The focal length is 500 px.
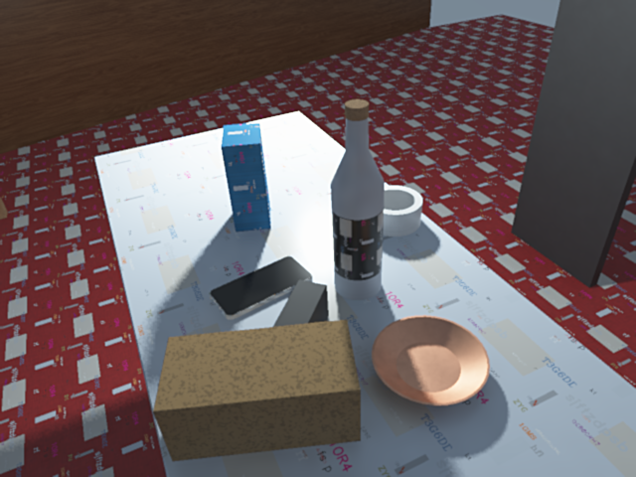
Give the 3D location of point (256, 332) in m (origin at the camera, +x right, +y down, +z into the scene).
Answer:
(-0.074, 0.113, 0.605)

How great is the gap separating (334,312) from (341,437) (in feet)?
0.712

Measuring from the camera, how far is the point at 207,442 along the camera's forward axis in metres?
0.561

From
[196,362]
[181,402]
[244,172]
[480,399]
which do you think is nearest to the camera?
[181,402]

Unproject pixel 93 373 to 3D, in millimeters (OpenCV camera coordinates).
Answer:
(-825, 496, 1849)

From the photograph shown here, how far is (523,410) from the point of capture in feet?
1.992

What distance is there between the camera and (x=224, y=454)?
1.892 feet

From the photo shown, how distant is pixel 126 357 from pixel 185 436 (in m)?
1.491

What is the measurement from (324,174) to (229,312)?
0.461 meters

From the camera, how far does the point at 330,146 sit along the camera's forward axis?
1.228m

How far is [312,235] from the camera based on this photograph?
36.54 inches

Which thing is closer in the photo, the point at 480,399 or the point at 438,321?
the point at 480,399

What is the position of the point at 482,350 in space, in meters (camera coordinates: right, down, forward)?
(0.215, 0.146, 0.658)

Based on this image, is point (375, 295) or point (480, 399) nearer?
point (480, 399)

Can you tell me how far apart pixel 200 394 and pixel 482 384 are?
0.336 m

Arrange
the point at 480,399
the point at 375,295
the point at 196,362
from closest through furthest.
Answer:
the point at 196,362 < the point at 480,399 < the point at 375,295

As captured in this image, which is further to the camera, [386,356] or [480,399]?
[386,356]

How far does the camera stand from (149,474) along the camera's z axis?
1519 mm

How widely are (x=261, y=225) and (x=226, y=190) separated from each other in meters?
0.181

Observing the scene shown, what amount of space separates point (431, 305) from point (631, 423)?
11.23 inches

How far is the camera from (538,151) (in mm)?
2121

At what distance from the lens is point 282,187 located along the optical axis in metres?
1.077

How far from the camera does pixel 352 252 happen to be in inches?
28.61
